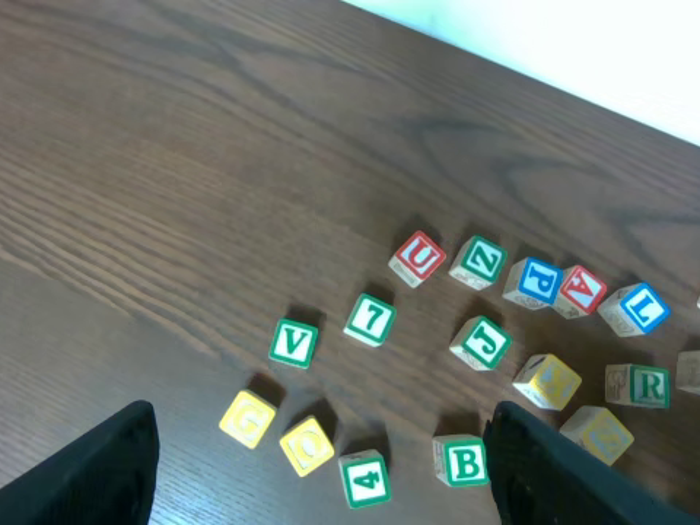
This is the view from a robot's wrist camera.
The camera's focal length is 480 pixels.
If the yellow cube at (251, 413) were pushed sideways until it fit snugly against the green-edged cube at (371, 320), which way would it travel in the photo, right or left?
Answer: Right.
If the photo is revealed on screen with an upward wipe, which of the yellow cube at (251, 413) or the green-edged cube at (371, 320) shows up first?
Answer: The yellow cube.
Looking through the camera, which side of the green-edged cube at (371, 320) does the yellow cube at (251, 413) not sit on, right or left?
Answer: Right.
